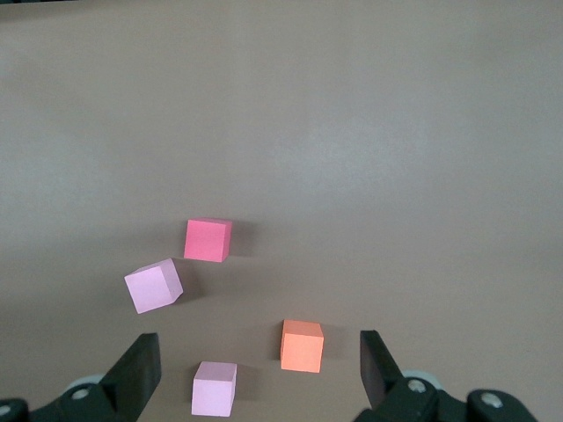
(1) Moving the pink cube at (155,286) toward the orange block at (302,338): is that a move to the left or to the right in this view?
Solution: right
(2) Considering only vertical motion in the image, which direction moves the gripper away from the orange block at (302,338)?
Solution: up
